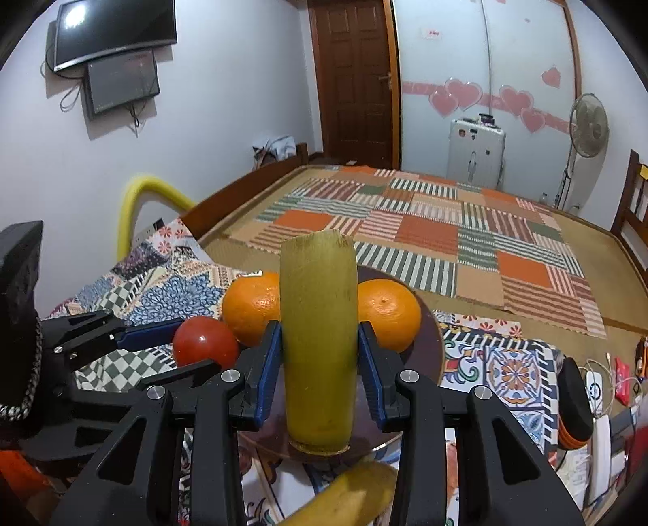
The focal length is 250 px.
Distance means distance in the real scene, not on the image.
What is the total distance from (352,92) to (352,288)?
8.827 feet

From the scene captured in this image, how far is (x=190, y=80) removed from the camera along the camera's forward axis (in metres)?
1.04

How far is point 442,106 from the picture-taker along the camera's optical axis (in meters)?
1.39

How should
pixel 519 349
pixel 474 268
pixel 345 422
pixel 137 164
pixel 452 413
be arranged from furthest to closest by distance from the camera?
pixel 137 164 > pixel 474 268 > pixel 519 349 > pixel 345 422 > pixel 452 413

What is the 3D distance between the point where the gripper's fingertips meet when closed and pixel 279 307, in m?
0.06

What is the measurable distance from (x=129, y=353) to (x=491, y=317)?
61.0cm

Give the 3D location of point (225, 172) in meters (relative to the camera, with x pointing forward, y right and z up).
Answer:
(1.572, -0.628, 0.671)

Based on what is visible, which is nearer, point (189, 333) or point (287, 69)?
point (189, 333)

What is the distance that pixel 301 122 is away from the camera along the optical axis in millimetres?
2264

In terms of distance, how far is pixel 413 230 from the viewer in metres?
0.69

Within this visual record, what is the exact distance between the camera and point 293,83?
195.8 cm

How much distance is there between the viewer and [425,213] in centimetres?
77.5

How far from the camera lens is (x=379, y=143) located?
7.547 feet

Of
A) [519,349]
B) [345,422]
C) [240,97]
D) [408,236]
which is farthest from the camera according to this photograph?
[240,97]

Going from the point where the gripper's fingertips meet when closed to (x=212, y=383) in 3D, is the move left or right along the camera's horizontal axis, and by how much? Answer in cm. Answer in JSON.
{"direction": "left", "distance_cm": 3.5}

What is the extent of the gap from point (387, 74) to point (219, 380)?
2661mm

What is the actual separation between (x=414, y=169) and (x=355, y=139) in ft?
2.98

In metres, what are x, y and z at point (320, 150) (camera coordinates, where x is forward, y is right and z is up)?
(2.659, 0.054, 1.357)

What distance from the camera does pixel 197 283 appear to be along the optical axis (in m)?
0.31

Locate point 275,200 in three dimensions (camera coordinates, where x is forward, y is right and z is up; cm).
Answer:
(95.6, -16.0, 27.0)

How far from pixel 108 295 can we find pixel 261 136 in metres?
1.87

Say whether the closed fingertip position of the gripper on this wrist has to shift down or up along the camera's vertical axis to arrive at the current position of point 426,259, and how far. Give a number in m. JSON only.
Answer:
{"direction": "up", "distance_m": 0.061}

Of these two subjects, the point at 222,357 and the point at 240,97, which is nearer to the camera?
the point at 222,357

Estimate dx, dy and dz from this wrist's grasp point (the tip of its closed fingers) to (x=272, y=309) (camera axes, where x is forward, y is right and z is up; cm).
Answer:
(5.0, -3.3, 0.7)

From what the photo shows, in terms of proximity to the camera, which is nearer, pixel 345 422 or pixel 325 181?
pixel 345 422

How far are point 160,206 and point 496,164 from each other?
1.98m

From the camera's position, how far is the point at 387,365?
3.25 inches
